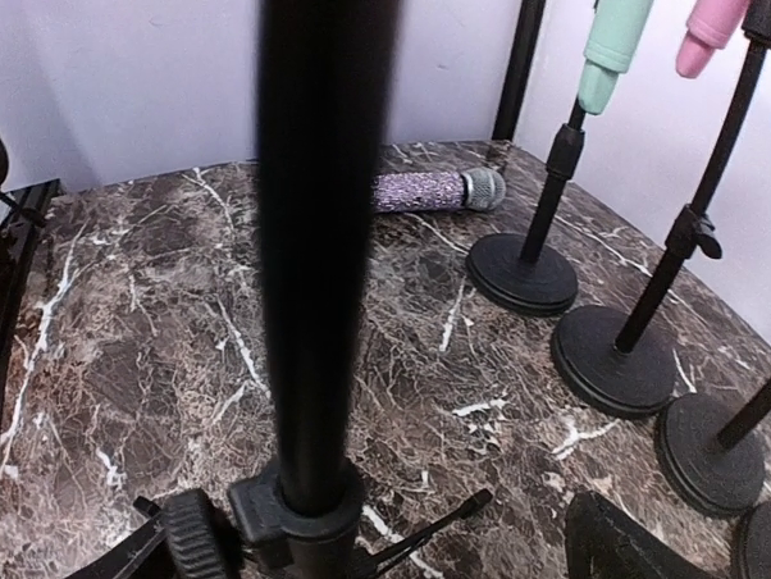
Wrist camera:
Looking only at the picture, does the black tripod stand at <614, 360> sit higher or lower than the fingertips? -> Higher.
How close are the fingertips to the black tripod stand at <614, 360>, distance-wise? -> ~27 centimeters.
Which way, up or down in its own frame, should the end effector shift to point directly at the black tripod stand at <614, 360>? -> Down.
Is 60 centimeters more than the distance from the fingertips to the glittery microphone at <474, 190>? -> Yes.
